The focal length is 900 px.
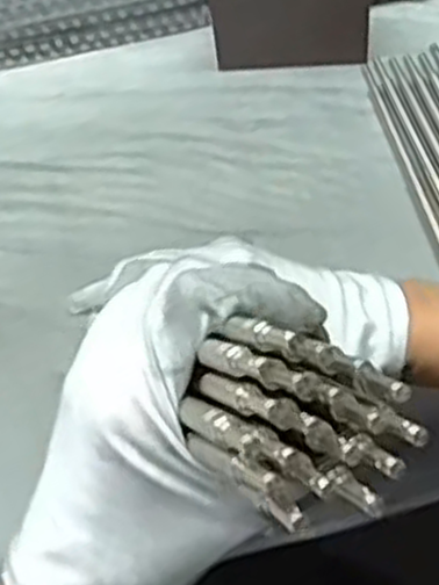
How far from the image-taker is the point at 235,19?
0.545m

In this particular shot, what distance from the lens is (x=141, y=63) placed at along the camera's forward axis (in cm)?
58.9

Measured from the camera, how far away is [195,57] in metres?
0.585

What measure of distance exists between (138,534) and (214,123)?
315mm

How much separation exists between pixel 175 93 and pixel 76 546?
0.342 metres

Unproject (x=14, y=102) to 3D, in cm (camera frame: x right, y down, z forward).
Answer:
(-13.0, -12.1, 57.9)

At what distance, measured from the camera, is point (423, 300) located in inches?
15.11

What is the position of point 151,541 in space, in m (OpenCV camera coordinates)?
(-0.019, 0.072, 0.287)

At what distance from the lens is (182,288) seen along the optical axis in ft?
0.898

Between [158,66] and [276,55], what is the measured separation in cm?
7.9

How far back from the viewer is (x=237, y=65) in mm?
574

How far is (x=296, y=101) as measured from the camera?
555 mm

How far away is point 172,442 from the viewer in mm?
274

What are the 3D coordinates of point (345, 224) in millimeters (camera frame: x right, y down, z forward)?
(71, -38, 507)

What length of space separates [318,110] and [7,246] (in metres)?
0.200

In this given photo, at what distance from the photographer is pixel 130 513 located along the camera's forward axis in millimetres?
284
